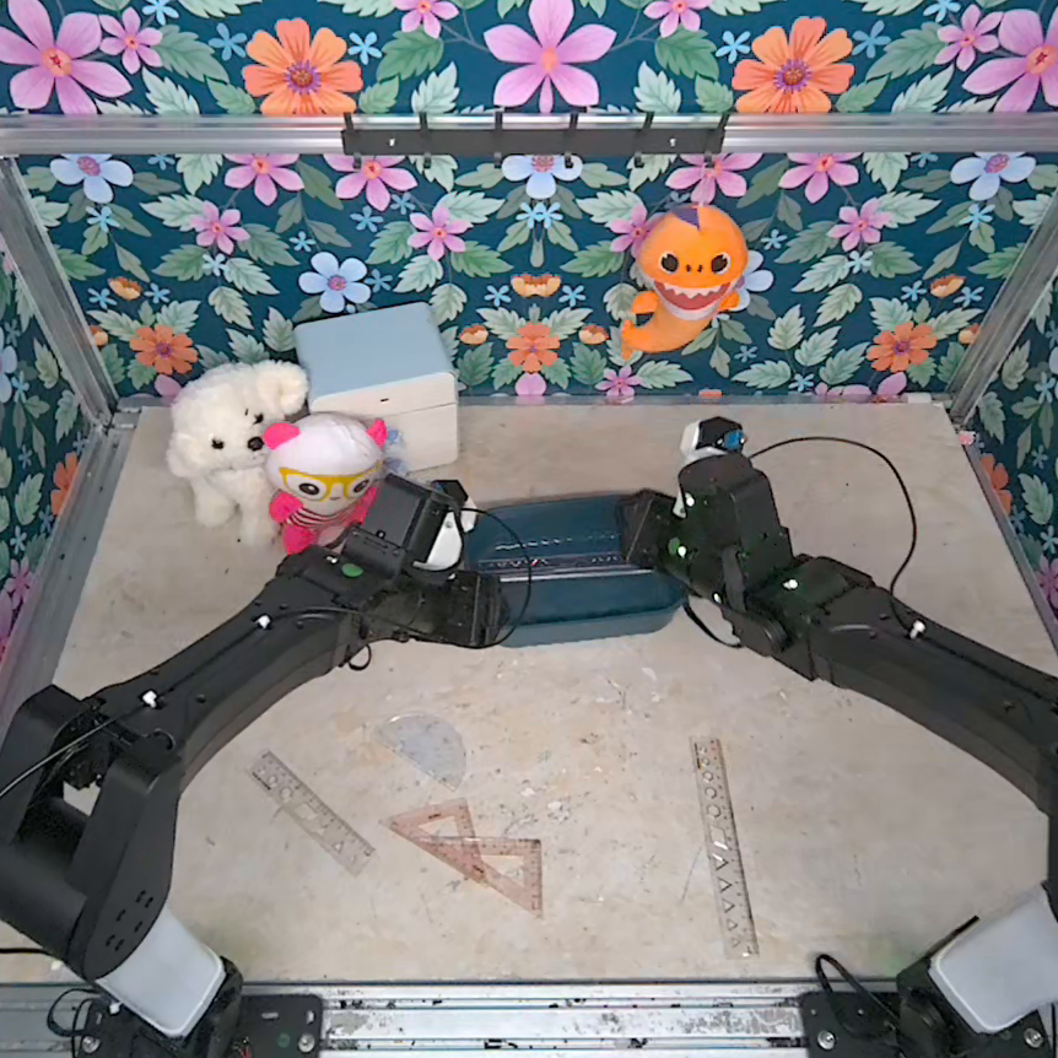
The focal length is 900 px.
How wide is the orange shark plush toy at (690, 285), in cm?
10.8
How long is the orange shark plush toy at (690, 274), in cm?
16.5
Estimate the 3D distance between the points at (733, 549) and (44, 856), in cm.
47.6
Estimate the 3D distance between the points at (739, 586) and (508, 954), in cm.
40.7
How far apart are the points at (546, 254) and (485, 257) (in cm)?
7.5
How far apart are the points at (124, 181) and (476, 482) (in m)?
0.539
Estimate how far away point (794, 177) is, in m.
1.013
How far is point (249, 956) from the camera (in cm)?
81.2
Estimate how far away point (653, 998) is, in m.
0.784
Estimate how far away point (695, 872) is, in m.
0.846
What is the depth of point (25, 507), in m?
1.095
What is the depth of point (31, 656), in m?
1.034
